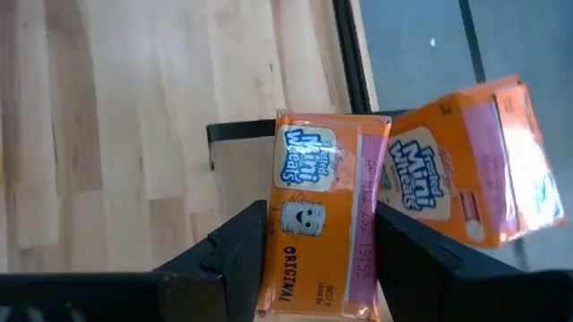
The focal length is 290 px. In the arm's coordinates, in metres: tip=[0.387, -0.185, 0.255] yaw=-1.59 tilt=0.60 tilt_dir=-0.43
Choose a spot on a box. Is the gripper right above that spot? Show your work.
Box: pixel (319, 215)
Going straight down, the gripper lands at: (320, 210)
Error right in the picture ≈ -0.006 m
Error up in the picture ≈ -0.002 m
Picture right, in the arm's axes = (cos(yaw), sin(yaw)) = (cos(-1.59), sin(-1.59)) = (-0.019, -1.000)
Picture up, in the arm's axes = (-sin(yaw), cos(yaw)) = (1.000, -0.019)
Move = error right · picture right + error up · picture up = -0.006 · (-0.019, -1.000) + (-0.002) · (1.000, -0.019) = (-0.002, 0.006) m
Target = tip + move = (0.387, -0.185) + (-0.002, 0.006) = (0.385, -0.179) m
Distance to move = √((-0.002)² + 0.006²) = 0.006 m
Lined up (within 0.02 m)? 0.006 < 0.02, so yes
